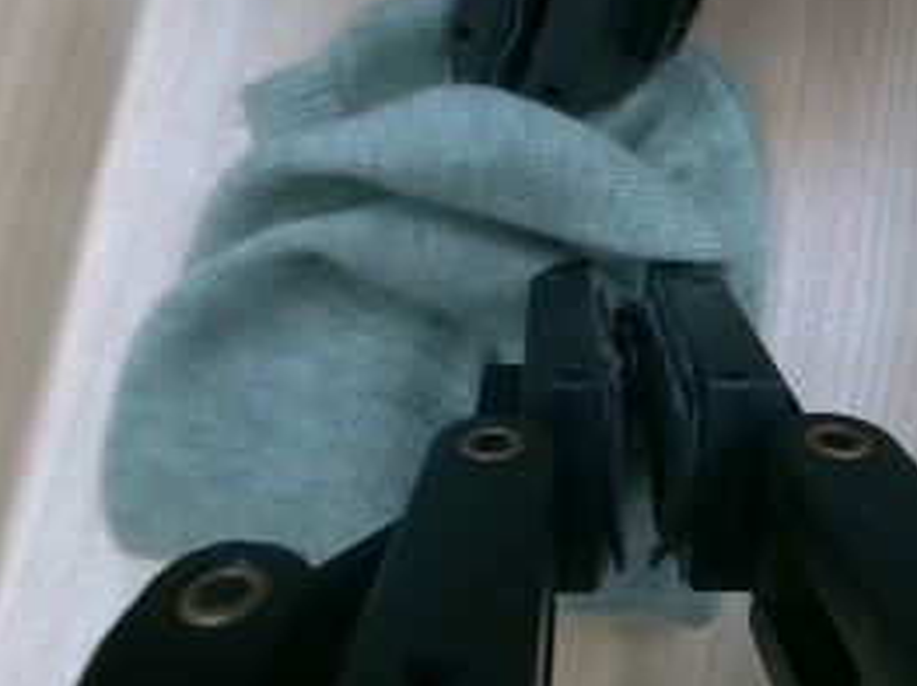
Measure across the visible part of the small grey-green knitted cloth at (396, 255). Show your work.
Physical size ≈ 10.2 cm
Endpoints: (113, 418), (721, 70)
Size in the image = √((721 − 113)² + (418 − 70)²) = 701 px
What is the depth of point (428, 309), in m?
0.099
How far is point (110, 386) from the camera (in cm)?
11.7
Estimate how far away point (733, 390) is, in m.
0.076
